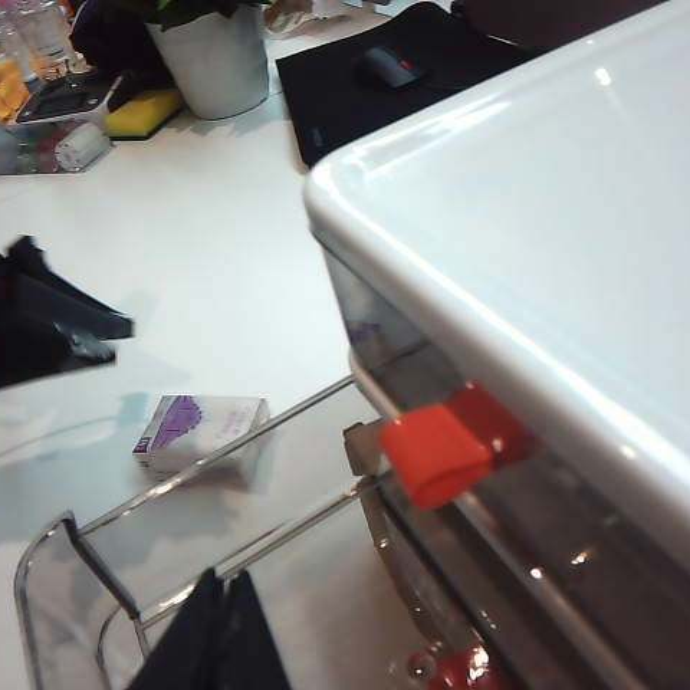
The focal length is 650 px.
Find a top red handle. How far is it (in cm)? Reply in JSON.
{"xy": [440, 447], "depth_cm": 11.6}
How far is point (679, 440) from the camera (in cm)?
7.6
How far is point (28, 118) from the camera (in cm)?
96.0
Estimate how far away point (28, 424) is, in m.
0.501
